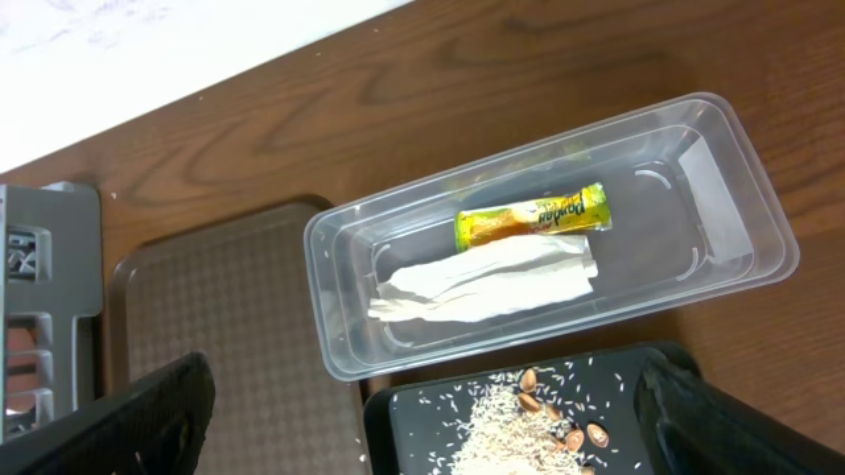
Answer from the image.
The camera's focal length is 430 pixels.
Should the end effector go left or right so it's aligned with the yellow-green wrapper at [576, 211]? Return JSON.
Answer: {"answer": "right"}
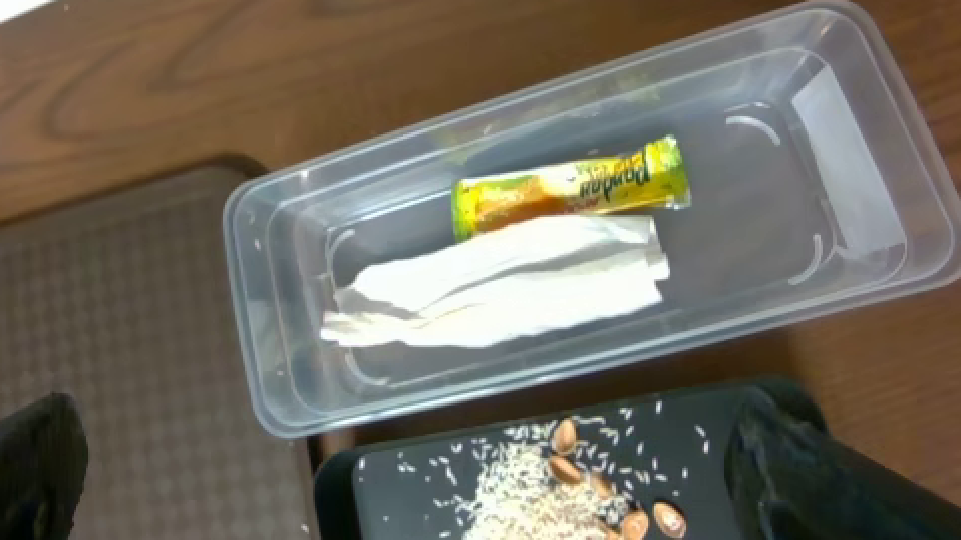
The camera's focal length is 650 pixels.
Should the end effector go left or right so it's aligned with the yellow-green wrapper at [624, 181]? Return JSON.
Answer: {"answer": "right"}
